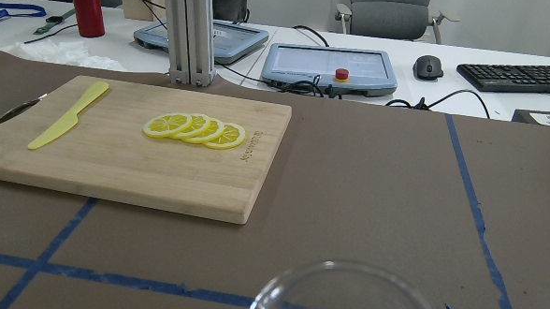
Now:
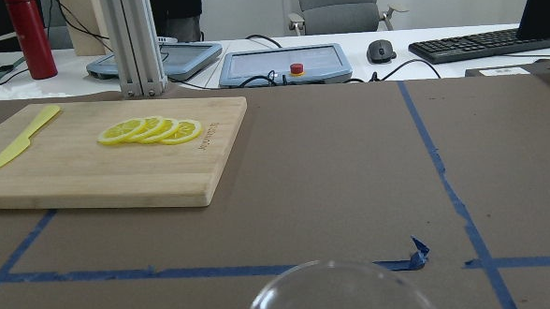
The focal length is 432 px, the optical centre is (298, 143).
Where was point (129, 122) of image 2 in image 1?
[176, 116]
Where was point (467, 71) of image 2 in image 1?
[517, 112]
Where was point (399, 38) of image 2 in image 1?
[449, 56]
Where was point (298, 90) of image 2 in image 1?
[344, 106]
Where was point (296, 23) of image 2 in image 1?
[342, 14]
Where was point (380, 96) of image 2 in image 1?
[426, 129]
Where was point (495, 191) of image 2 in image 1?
[534, 264]
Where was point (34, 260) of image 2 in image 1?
[71, 253]
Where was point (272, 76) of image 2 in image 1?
[317, 80]
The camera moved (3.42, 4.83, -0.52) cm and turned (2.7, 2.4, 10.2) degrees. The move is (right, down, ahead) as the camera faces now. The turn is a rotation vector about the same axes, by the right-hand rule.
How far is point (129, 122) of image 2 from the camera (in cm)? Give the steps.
In image 1: (176, 116)
Lens distortion: small
Corrected for the turn = (176, 116) rotated by (-2.7, -2.4, -10.2) degrees = (155, 160)
Disparity in y = 160 - 122 = 38 px
Pixels from centre = 160 - 143 = 17 px
Depth = (focal length * move down - pixels from centre * move ahead) / disparity = (432 * 4.83 - 17 * (-0.52)) / 38 = (2086.56 - (-8.84)) / 38 = 2095.4 / 38 = 55.1 cm
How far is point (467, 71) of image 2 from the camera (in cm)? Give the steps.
In image 1: (517, 112)
Lens distortion: small
Corrected for the turn = (517, 112) rotated by (-2.7, -2.4, -10.2) degrees = (487, 97)
Disparity in y = 97 - 71 = 26 px
Pixels from centre = 97 - 143 = -46 px
Depth = (focal length * move down - pixels from centre * move ahead) / disparity = (432 * 4.83 - (-46) * (-0.52)) / 26 = (2086.56 - 23.92) / 26 = 2062.64 / 26 = 79.3 cm
